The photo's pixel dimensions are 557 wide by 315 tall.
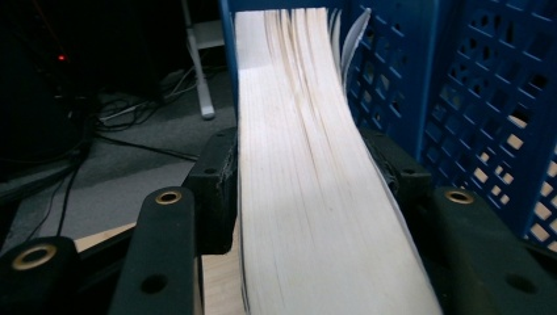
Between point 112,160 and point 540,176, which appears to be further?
point 112,160

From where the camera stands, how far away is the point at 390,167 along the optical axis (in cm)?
8.4

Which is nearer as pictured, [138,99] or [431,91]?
[431,91]

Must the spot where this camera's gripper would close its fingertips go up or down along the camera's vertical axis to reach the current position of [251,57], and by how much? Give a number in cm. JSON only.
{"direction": "up", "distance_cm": 3.8}

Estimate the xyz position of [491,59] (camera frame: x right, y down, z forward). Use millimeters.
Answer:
(136, -63, 180)

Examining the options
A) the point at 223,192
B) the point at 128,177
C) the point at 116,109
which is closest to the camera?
the point at 223,192

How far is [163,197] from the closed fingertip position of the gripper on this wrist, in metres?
0.051

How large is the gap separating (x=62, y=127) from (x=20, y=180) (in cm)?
30.5

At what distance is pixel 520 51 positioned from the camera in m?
0.161

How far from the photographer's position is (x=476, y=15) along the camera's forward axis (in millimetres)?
184

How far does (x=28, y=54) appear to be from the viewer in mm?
1171

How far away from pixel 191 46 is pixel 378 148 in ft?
5.764

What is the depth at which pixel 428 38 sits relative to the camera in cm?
11.5

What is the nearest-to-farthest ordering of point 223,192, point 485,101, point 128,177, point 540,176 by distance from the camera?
point 223,192, point 540,176, point 485,101, point 128,177

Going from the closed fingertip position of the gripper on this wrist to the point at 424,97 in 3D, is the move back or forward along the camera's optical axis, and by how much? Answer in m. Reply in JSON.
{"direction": "forward", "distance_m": 0.020}

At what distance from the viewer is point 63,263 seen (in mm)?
55

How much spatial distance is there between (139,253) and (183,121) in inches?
64.70

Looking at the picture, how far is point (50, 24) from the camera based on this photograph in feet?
4.596

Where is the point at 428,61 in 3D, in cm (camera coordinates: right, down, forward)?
(6.4, -4.1, 12.1)

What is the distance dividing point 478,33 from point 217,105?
63.87 inches

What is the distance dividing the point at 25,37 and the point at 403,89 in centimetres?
158.3

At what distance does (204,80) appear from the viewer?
5.796 feet

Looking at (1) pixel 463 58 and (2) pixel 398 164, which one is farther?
(1) pixel 463 58

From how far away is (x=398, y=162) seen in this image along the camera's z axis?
0.085 metres

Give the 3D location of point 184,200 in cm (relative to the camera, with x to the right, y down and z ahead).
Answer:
(-2.3, 1.1, 7.1)

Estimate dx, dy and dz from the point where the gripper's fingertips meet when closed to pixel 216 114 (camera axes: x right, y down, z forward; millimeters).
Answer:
(-364, -243, 1535)

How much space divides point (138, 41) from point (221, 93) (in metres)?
0.586
